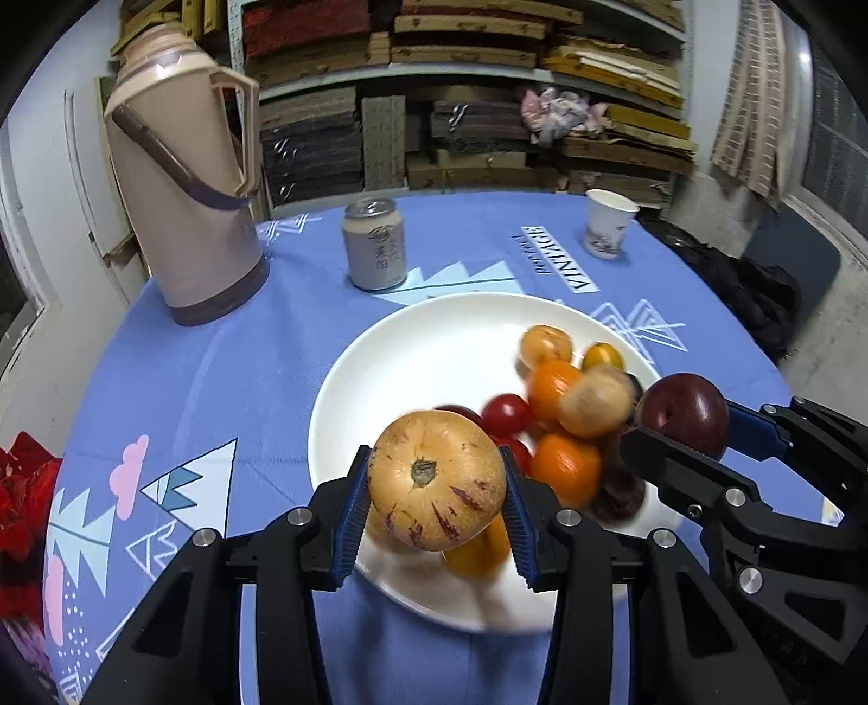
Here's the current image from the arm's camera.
The real-world width of the pale yellow streaked melon is close to 0.04 metres.
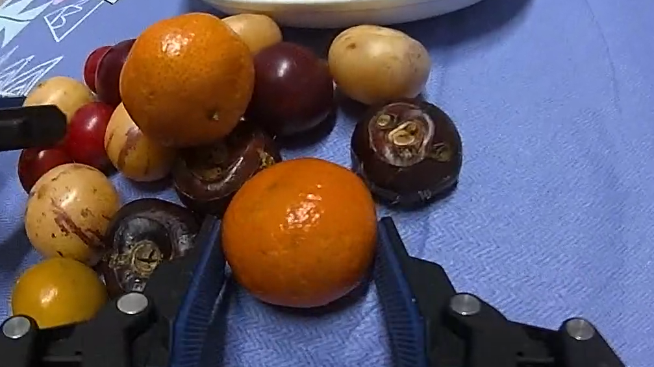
The real-world width of the mandarin is close to 0.04 metres.
